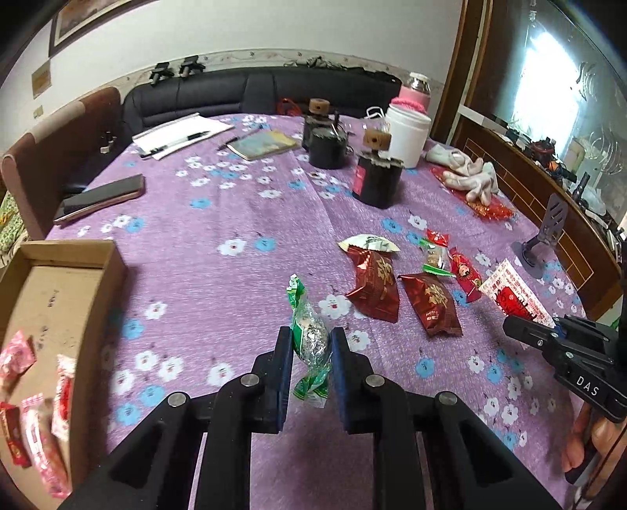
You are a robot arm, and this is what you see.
**What's the length of the vector from the surface at x=241, y=254 to the surface at x=439, y=290?
(A) 18.5 centimetres
(B) 33.9 centimetres**
A

**Say how far the surface at x=399, y=215 is from the surface at x=299, y=159.
(A) 18.7 centimetres
(B) 8.6 centimetres
(C) 40.6 centimetres
(D) 88.0 centimetres**
A

**The surface at x=278, y=241 or the surface at x=299, y=159: which one is farther away from the camera?
(A) the surface at x=299, y=159
(B) the surface at x=278, y=241**
A

**Has the surface at x=508, y=247 got more than 47 centimetres of space between it and the camera?
(A) Yes
(B) No**
B

**Please tell me whether the surface at x=439, y=290 or the surface at x=397, y=108 is farther from the camera.
(A) the surface at x=439, y=290
(B) the surface at x=397, y=108**
B

**From this vantage point, how far off is the surface at x=399, y=215?
(A) 28.5 centimetres
(B) 45.1 centimetres**
A

**What's the distance between the surface at x=508, y=247 and the surface at x=278, y=241?
(A) 98.4 centimetres
(B) 55.5 centimetres
(C) 31.3 centimetres**
C

